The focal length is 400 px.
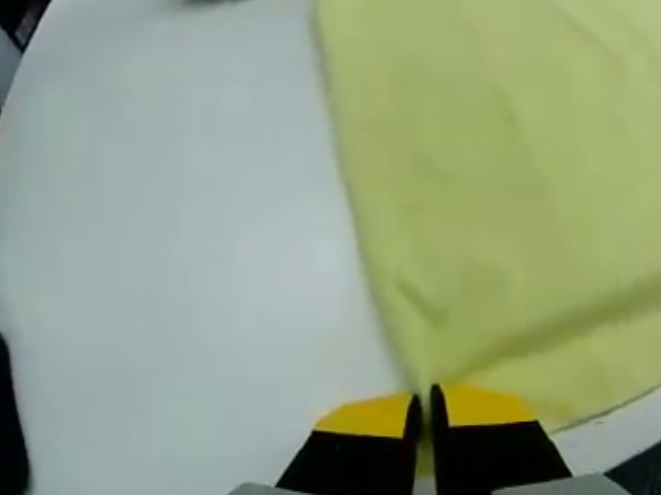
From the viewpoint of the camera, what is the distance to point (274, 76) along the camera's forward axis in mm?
176

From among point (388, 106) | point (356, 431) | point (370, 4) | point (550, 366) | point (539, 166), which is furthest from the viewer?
point (370, 4)

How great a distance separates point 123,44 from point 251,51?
103 millimetres

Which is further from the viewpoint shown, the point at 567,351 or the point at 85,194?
the point at 85,194

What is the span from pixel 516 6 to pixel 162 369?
23.9 centimetres

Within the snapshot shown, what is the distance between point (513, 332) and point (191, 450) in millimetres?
125

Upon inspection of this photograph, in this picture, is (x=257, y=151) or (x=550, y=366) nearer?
(x=550, y=366)

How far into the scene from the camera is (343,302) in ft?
0.457

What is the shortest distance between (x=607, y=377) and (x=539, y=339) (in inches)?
1.23

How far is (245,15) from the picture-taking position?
195mm

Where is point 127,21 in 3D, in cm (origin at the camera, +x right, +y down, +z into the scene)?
(-14.9, -14.7, 21.8)

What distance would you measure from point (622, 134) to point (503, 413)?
13.3cm

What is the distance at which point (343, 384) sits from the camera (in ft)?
0.429

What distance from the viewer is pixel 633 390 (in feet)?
0.357

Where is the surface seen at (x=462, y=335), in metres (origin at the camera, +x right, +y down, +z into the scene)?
(0.041, 0.029, 0.119)

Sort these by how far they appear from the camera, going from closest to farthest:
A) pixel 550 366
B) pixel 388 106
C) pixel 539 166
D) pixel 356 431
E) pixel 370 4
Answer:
pixel 356 431, pixel 550 366, pixel 539 166, pixel 388 106, pixel 370 4

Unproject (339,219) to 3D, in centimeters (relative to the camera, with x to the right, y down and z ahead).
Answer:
(0.3, -1.0, 14.8)

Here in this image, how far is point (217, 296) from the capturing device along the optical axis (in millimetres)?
148

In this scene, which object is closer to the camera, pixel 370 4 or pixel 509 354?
pixel 509 354

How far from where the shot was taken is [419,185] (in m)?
0.145

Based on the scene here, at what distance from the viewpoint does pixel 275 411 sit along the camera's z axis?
0.132 metres

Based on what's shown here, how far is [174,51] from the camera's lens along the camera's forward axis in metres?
0.195

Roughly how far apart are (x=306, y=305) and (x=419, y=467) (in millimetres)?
68
